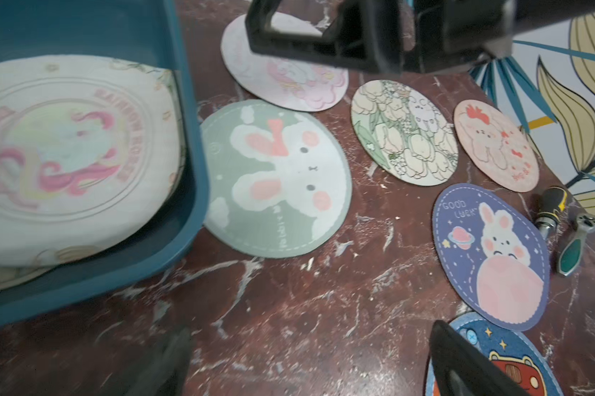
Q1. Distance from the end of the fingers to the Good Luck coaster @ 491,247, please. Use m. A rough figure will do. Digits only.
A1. 0.32

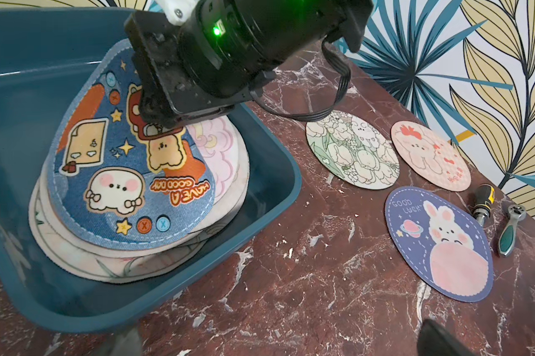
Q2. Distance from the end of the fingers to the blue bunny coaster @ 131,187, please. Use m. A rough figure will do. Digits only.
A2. 0.22

